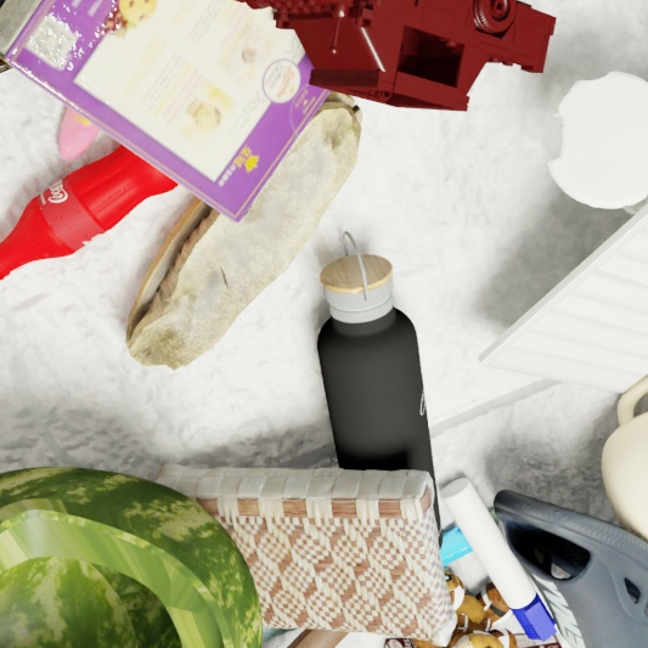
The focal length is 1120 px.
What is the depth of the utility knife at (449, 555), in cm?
80.1
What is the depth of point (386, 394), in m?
0.663
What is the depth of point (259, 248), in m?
0.602
